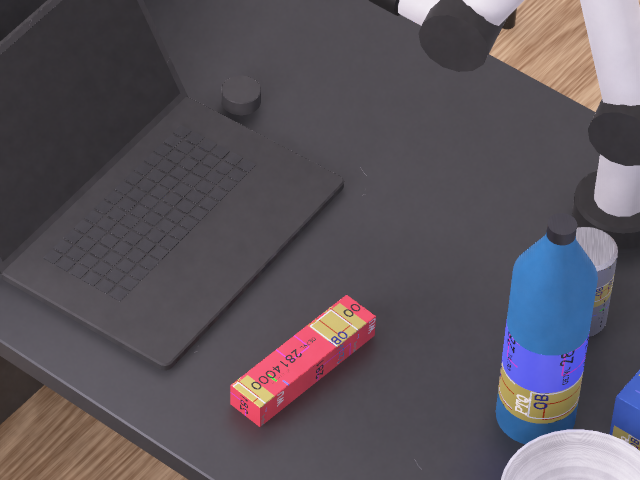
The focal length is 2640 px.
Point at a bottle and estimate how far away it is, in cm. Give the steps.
Pixel: (546, 334)
Endpoints: (506, 322), (588, 335)
Apparent size = √((588 - 506)² + (335 - 322)²) = 83 px
Physical size ≈ 8.6 cm
Distance = focal length · physical size / apparent size = 2640 · 8.6 / 83 = 273.5 cm
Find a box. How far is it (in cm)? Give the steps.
Pixel: (302, 360)
Endpoints: (239, 410), (366, 309)
Apparent size = √((366 - 239)² + (410 - 309)²) = 162 px
Physical size ≈ 18.9 cm
Distance = focal length · physical size / apparent size = 2640 · 18.9 / 162 = 308.0 cm
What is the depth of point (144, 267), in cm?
301.2
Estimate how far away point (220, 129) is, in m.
3.16
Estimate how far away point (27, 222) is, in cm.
302.3
